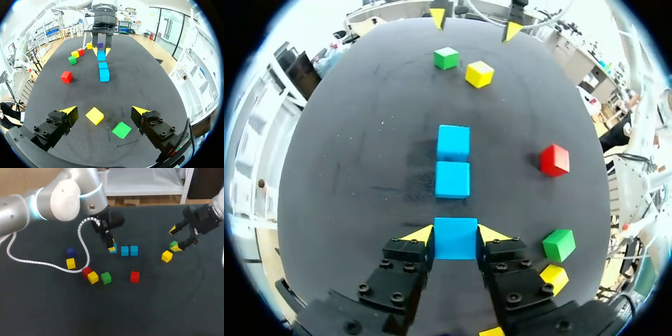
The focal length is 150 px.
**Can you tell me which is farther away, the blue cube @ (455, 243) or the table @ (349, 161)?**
The table.

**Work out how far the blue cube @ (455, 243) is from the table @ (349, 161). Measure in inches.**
6.3 inches.

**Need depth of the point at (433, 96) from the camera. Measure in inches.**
7.5 inches.

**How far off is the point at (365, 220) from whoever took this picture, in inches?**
5.4 inches.

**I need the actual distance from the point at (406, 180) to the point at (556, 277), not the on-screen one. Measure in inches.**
8.5 inches.

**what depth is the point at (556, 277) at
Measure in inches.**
4.3 inches.

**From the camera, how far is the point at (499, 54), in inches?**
9.9 inches.

